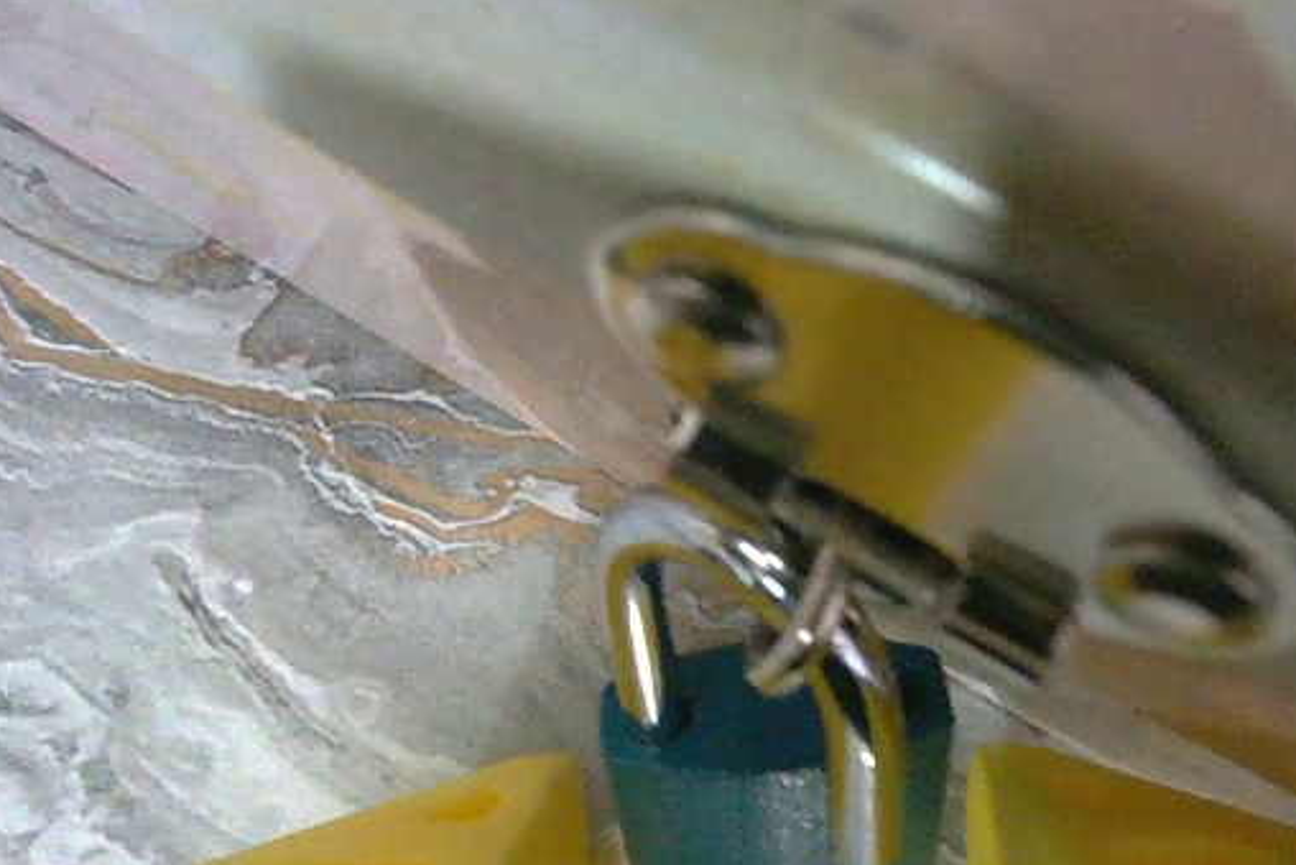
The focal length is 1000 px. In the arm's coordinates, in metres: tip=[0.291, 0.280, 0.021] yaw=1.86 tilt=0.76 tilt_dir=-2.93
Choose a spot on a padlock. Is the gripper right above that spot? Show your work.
Padlock: pixel (781, 815)
Going straight down, the gripper lands at: (778, 798)
Offset right in the picture ≈ -0.001 m
Offset up in the picture ≈ 0.000 m
Picture right, in the arm's axes = (cos(yaw), sin(yaw)) = (cos(1.86), sin(1.86)) = (-0.285, 0.958)
Picture up, in the arm's axes = (-sin(yaw), cos(yaw)) = (-0.958, -0.285)
Move = offset right * picture right + offset up * picture up = -0.001 * (-0.285, 0.958) + 0.000 * (-0.958, -0.285) = (0.000, -0.001) m
New position = tip + move = (0.291, 0.280) + (0.000, -0.001) = (0.291, 0.279) m
Length of the move = sqrt(0.000^2 + (-0.001)^2) = 0.001 m
Lined up (within 0.02 m)? 0.001 < 0.02, so yes
